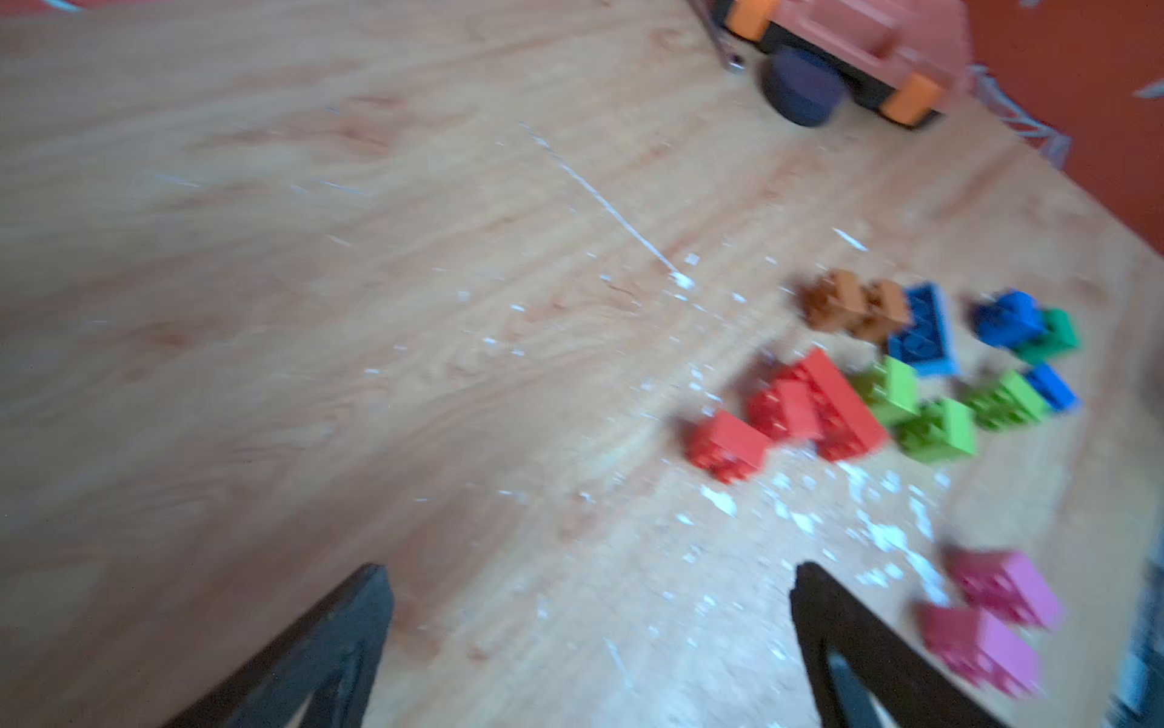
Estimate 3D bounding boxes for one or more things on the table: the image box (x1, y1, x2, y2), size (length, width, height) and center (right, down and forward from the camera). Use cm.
red toy brick: [687, 410, 771, 484]; [3.3, 2.3, 3.0]; [7.8, 4.5, 22.9] cm
red toy brick: [776, 349, 888, 462]; [6.0, 2.7, 3.1]; [14.9, 2.6, 25.3] cm

